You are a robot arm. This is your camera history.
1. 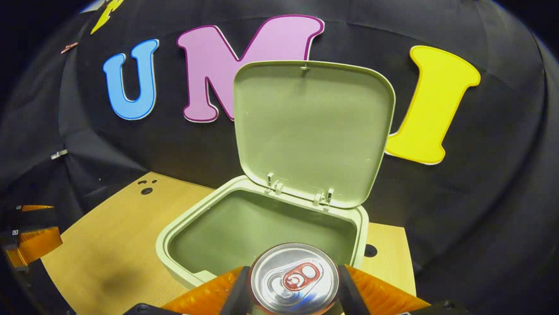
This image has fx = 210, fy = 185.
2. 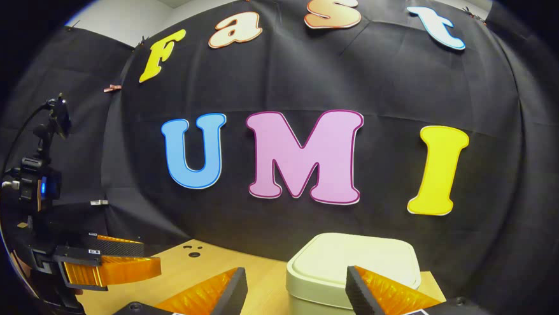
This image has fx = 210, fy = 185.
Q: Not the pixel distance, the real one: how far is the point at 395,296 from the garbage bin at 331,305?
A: approximately 0.184 m
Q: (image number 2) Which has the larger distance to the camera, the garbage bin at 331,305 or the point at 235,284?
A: the garbage bin at 331,305
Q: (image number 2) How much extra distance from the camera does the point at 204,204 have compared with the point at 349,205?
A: approximately 0.204 m
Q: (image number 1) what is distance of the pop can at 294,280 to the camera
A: approximately 0.106 m
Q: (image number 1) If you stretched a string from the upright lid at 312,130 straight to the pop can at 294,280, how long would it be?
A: approximately 0.173 m
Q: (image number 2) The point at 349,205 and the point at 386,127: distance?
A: approximately 0.266 m
